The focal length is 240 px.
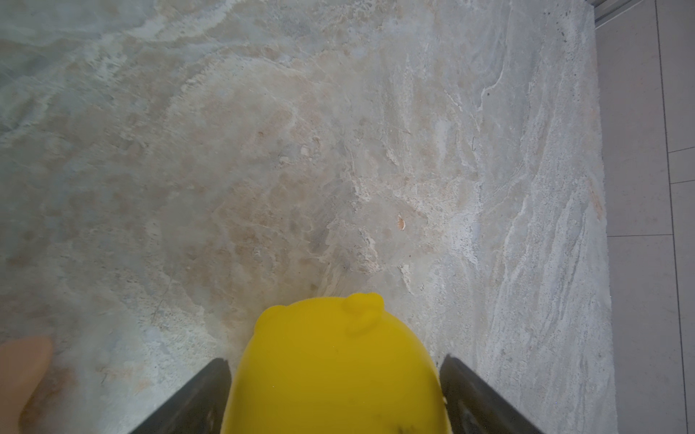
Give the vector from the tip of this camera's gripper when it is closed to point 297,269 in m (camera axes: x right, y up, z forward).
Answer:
(-0.026, 0.025, 0.063)

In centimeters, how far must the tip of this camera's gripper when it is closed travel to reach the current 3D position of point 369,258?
9.2

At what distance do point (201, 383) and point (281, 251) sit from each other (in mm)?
84

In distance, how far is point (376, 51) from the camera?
0.190 meters

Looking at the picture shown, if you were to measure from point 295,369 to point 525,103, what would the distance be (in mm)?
329

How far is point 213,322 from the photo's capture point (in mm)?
139

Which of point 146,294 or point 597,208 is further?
point 597,208

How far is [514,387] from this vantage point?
23.4 cm

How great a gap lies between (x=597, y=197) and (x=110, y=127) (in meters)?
0.491

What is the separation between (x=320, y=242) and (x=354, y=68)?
0.125m

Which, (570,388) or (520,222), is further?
(570,388)

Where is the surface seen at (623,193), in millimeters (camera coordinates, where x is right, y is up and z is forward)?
(398, 45, 336)

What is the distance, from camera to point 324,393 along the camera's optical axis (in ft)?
0.247

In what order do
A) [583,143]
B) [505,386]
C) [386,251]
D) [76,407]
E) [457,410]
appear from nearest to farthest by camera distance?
[457,410], [76,407], [386,251], [505,386], [583,143]

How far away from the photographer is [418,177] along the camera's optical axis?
200mm

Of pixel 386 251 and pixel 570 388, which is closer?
pixel 386 251

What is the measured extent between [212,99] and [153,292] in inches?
4.21

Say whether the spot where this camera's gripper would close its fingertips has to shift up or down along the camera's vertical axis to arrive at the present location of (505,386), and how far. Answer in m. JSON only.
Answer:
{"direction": "down", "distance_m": 0.090}

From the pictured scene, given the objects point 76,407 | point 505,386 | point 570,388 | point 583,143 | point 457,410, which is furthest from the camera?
point 583,143

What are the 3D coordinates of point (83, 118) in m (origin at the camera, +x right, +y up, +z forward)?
(-0.129, 0.052, 0.123)

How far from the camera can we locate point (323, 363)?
8.0cm

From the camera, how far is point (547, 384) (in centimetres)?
25.5

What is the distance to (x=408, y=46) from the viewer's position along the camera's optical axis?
20.3 centimetres

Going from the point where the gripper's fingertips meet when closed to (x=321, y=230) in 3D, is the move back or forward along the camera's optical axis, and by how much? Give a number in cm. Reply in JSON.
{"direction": "forward", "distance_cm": 7.1}

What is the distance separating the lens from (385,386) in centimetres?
7.8

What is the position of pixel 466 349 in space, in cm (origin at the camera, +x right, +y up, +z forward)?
(11.4, -10.0, 21.2)

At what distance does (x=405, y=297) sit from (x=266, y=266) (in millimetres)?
108
